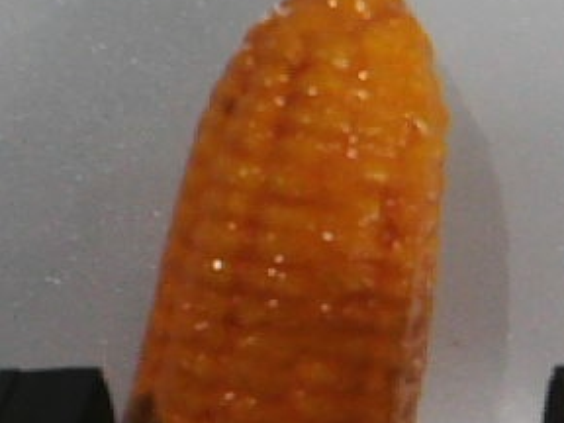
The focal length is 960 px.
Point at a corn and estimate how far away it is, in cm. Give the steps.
Location: (269, 416)
Edge pixels: (155, 301), (423, 351)
Apparent size = √((423 − 155)² + (351 − 301)²) = 273 px
Physical size ≈ 3.8 cm
Depth = focal length × physical size / apparent size = 960 × 3.8 / 273 = 13.4 cm
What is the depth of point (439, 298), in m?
0.164
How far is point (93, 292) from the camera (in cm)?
16.8
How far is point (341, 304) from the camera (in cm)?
12.6
